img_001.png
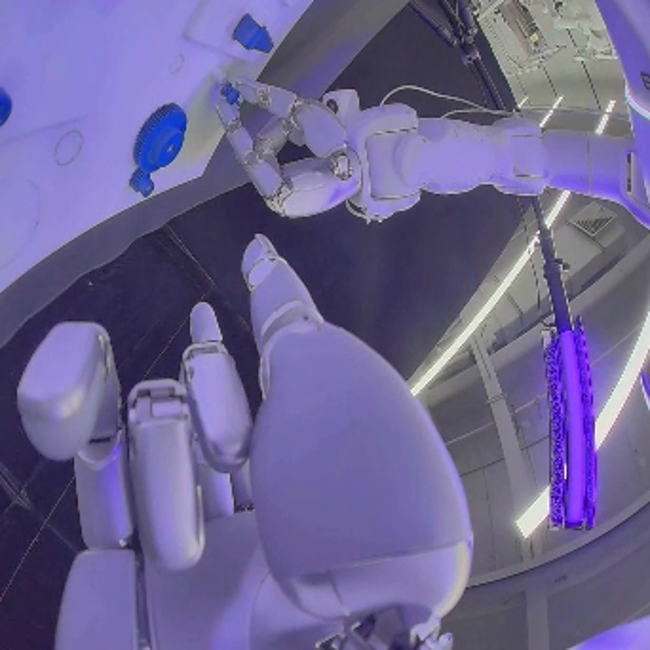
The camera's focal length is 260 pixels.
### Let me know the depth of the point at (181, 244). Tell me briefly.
Somewhere near 88 cm.

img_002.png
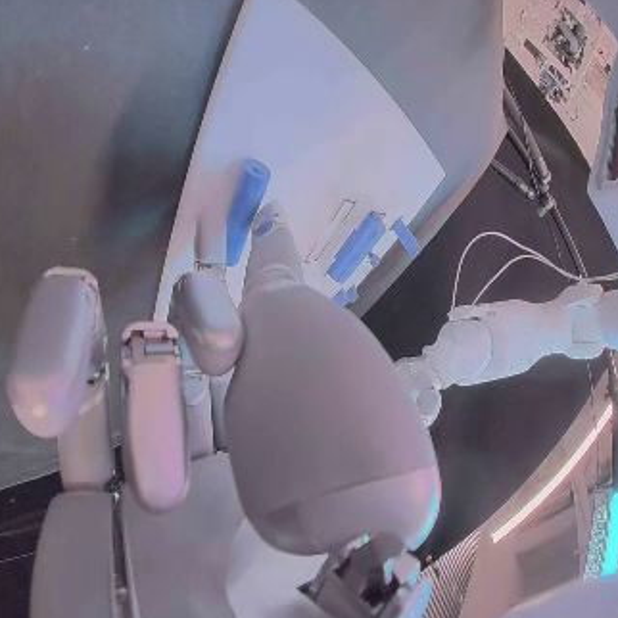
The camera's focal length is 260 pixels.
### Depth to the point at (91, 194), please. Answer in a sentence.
Its depth is about 7 cm.

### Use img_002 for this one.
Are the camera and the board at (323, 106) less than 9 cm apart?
No.

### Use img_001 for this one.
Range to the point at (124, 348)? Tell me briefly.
Approximately 60 cm.

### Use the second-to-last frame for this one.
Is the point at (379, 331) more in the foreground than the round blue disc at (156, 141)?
No.

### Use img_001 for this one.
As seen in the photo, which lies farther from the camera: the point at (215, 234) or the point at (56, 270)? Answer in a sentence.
The point at (215, 234), it's more distant.

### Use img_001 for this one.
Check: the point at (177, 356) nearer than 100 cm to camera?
Yes.

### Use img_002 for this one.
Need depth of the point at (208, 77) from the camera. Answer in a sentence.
The camera is 8 cm from the point at (208, 77).

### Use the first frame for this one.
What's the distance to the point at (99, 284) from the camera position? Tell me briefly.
Depth: 58 cm.

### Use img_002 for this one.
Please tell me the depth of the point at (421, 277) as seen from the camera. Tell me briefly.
84 cm.

